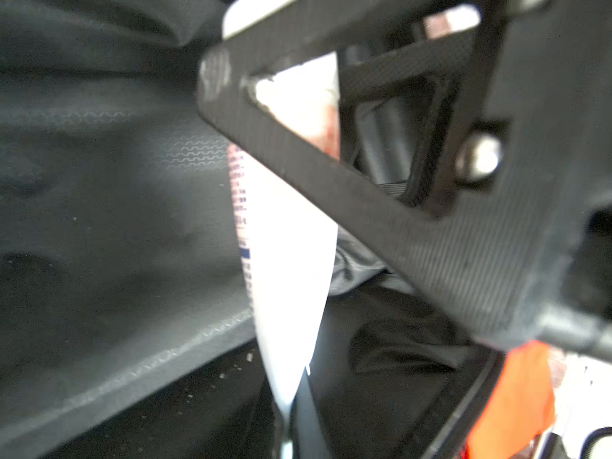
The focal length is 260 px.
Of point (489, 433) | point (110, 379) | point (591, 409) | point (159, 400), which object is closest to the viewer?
point (110, 379)

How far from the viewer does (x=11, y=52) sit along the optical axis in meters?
0.141

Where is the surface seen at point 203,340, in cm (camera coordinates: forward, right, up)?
(15.7, -6.4, -6.5)

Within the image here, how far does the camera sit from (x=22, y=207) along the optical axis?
0.133 m

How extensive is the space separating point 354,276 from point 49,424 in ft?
0.666

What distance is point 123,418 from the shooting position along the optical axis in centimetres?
13.9

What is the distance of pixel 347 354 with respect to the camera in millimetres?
218

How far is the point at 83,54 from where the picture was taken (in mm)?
157

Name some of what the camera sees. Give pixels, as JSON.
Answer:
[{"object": "tube", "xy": [279, 278]}]

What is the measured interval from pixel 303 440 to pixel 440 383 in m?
0.155

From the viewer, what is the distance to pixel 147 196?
0.162 m

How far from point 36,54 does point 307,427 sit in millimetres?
237

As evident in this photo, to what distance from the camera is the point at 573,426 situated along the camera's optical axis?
0.458m

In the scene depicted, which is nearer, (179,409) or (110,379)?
(110,379)

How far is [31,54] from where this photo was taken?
14.6 cm

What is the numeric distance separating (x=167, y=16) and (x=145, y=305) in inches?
7.48

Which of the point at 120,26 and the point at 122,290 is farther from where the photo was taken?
the point at 120,26

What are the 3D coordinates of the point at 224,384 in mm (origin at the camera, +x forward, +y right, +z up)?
(173, -56, -99)
